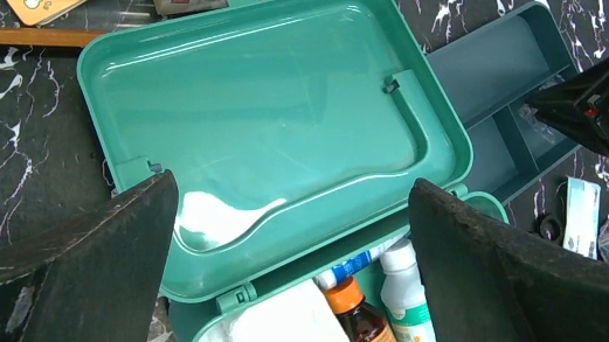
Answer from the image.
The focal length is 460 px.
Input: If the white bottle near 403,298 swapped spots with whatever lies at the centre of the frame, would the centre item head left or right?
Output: right
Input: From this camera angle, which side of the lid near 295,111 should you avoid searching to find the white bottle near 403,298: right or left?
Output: left
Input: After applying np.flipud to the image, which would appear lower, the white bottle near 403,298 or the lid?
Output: the lid
